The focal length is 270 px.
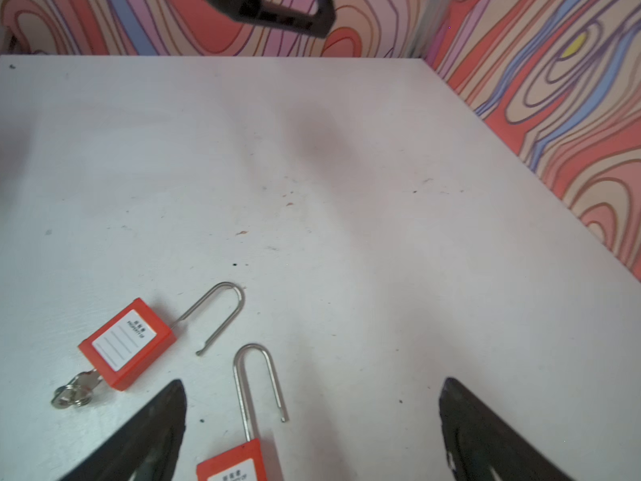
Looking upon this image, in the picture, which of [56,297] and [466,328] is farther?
[466,328]

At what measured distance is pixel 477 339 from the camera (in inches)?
10.55

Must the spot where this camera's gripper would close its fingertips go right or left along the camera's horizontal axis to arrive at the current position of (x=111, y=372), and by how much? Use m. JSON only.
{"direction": "left", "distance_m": 0.134}

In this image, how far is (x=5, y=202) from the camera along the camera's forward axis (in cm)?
23.4

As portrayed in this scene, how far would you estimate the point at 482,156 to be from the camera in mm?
443

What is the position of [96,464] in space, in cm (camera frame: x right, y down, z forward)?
(-5.1, 4.8, 5.9)

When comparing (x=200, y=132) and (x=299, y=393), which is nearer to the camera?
(x=299, y=393)

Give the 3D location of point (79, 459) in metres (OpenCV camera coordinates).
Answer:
(-0.151, 0.129, 0.162)

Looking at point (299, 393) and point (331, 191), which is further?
point (331, 191)

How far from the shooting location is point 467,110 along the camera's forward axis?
20.28 inches

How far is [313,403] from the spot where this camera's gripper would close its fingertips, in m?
0.13

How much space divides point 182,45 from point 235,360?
1.664ft

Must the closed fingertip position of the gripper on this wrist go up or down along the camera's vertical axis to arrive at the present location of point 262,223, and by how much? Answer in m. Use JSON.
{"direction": "up", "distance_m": 0.067}

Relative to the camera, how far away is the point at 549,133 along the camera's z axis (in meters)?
0.46

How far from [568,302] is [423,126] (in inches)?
11.83

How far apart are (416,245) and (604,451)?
221mm

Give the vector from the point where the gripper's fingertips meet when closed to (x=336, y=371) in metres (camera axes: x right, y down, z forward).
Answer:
(0.018, 0.051, 0.128)

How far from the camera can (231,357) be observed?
211mm

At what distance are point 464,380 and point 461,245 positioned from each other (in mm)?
146

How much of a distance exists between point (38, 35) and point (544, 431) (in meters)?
0.75

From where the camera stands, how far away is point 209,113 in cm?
35.5

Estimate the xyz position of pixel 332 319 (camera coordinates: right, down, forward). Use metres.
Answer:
(0.010, 0.067, 0.245)

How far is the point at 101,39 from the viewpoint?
16.05 inches

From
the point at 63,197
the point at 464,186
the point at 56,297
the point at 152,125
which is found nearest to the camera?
the point at 56,297

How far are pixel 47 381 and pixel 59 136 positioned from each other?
0.25 m

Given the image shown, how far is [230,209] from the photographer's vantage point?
11.14 inches

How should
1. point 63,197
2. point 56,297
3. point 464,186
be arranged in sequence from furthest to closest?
1. point 464,186
2. point 63,197
3. point 56,297
